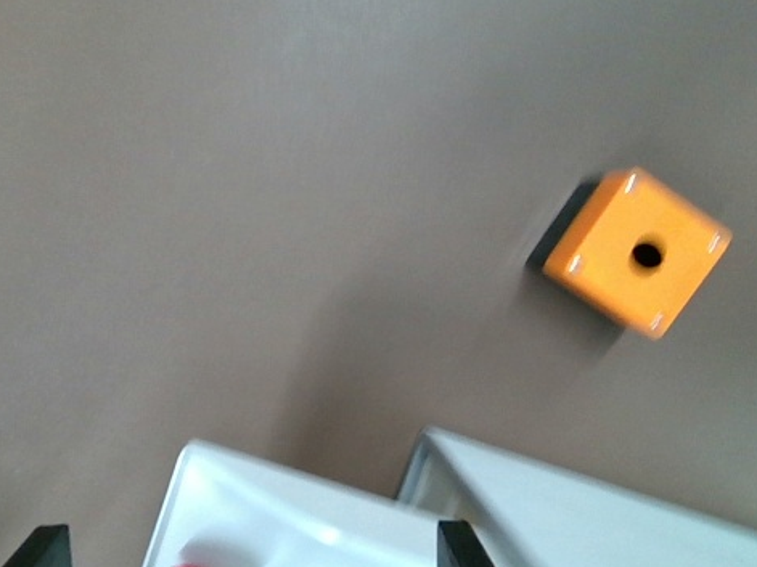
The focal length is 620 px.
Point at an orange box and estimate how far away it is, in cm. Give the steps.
Location: (638, 249)
Endpoints: (579, 210), (693, 291)
Apparent size = √((693 − 579)² + (291 − 210)²) = 140 px
Real size ≈ 8.4 cm
Depth = focal length × real size / apparent size = 620 × 8.4 / 140 = 37.2 cm
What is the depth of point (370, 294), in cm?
44.1
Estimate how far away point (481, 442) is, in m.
0.458
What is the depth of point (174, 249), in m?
0.434
